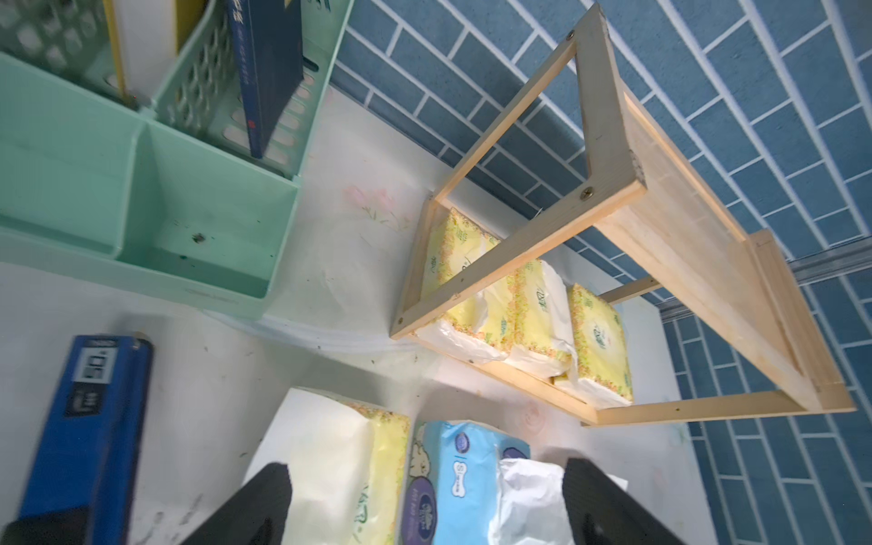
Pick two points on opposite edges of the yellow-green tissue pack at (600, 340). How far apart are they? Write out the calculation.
Physical span ≈ 12.7 cm
Edges: (591, 404), (607, 302)
Apparent span = √((607 − 591)² + (404 − 302)²) = 103 px
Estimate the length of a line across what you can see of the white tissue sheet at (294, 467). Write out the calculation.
Physical span ≈ 7.0 cm
Edges: (254, 456), (362, 486)
Apparent span = √((362 − 254)² + (486 − 456)²) = 112 px
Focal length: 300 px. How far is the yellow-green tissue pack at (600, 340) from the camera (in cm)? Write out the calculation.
Depth = focal length × physical span ÷ apparent span = 300 × 12.7 ÷ 103 = 37.0 cm
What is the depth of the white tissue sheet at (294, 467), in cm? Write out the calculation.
Depth = focal length × physical span ÷ apparent span = 300 × 7.0 ÷ 112 = 18.8 cm
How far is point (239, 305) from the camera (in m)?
0.22
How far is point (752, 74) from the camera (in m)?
0.33
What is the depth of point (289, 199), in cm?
20.8
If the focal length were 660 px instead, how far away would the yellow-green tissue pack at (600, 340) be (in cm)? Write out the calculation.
Depth = focal length × physical span ÷ apparent span = 660 × 12.7 ÷ 103 = 81.4 cm
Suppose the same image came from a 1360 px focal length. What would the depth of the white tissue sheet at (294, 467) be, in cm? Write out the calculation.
Depth = focal length × physical span ÷ apparent span = 1360 × 7.0 ÷ 112 = 85.0 cm
